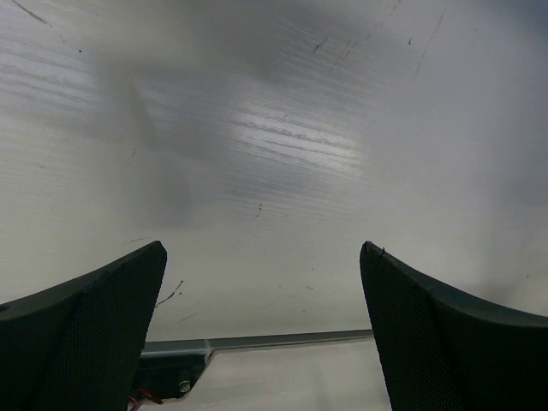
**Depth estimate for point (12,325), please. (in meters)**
Close to 0.062 m.

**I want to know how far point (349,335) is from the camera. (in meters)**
0.406 m, roughly.

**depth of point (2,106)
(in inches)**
5.4 in.

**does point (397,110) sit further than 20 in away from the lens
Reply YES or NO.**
NO

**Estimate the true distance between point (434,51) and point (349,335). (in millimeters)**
Around 330 mm.

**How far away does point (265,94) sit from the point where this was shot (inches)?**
Roughly 6.6 in from the viewpoint.

